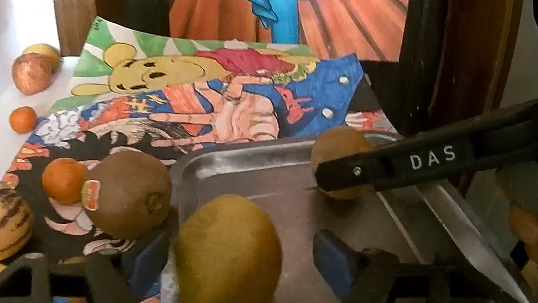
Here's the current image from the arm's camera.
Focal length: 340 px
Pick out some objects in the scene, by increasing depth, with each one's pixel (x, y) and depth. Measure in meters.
1. brown round fruit: [127, 195]; 0.183 m
2. brown round fruit: [63, 179]; 0.223 m
3. brown round fruit: [22, 120]; 0.320 m
4. pale yellow fruit: [54, 56]; 0.473 m

